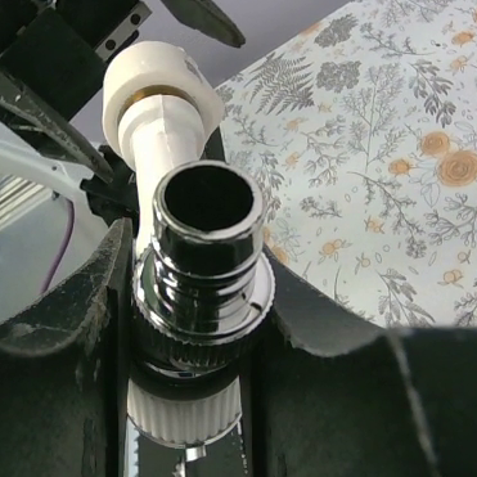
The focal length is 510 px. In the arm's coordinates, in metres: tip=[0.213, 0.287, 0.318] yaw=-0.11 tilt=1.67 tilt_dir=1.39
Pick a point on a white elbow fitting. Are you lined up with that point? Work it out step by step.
White elbow fitting: at (162, 107)
Where the gripper would land if lowered vertically: (186, 233)
Gap right in the picture ≈ 0.009 m (measured parallel to the ground, though from here the point appears left of the landing spot)
Gap up in the picture ≈ 0.027 m
Picture right, in the arm's axes = (cos(yaw), sin(yaw)) = (cos(-0.11), sin(-0.11)) = (0.994, -0.110)
Picture up, in the arm's axes = (-sin(yaw), cos(yaw)) = (0.110, 0.994)
Move = gap right · picture right + gap up · picture up = 0.009 · (0.994, -0.110) + 0.027 · (0.110, 0.994) = (0.012, 0.026) m
Goal = tip + move = (0.213, 0.287) + (0.012, 0.026) = (0.225, 0.313) m
Length of the move = √(0.012² + 0.026²) = 0.029 m
Lined up (within 0.02 m)? 0.029 ≥ 0.02, so no
